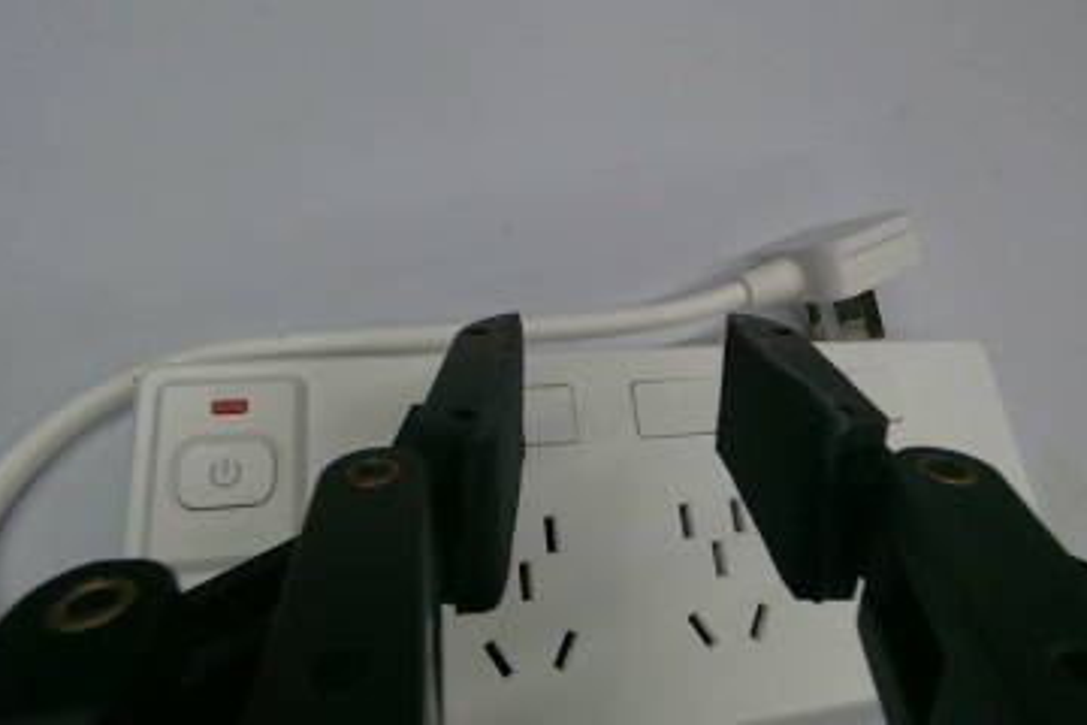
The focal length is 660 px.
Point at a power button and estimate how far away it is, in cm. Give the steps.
Pixel: (224, 469)
Edge pixels: (223, 443), (228, 506)
Apparent size = √((228 - 223)² + (506 - 443)²) = 63 px
Physical size ≈ 1.3 cm
Distance from the camera = focal length · physical size / apparent size = 660 · 1.3 / 63 = 13.6 cm
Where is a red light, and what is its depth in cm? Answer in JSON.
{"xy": [234, 406], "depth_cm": 13.6}
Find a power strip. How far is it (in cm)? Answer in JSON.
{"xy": [647, 626], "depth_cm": 14.1}
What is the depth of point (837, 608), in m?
0.150
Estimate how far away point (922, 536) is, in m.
0.066
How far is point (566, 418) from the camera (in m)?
0.152
